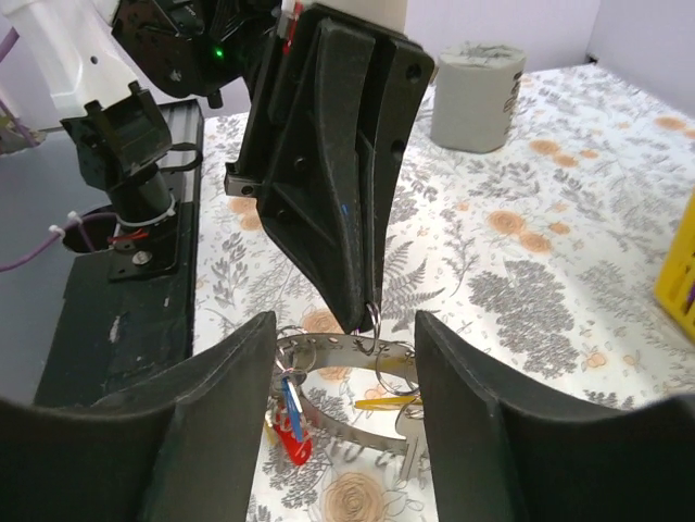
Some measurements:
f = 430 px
In this picture, how far from the camera is point (314,178)?
Answer: approximately 7.8 in
What's nearer the camera in this picture, point (400,285) or point (458,23)?
Answer: point (400,285)
Camera-to-point (297,127) range?
Answer: approximately 7.3 in
How long would a straight line from point (468,326) to point (400,285) be?
Answer: approximately 3.0 in
Find the distance between point (429,210) and the camera.
Answer: approximately 19.2 in
Find the distance between point (468,326) and the camera.
Answer: approximately 14.6 in
How far off is point (113,371) from whoever took this picture?
Answer: approximately 14.0 in
How far does point (458,23) sit from point (429,210)?
Answer: approximately 17.5 in
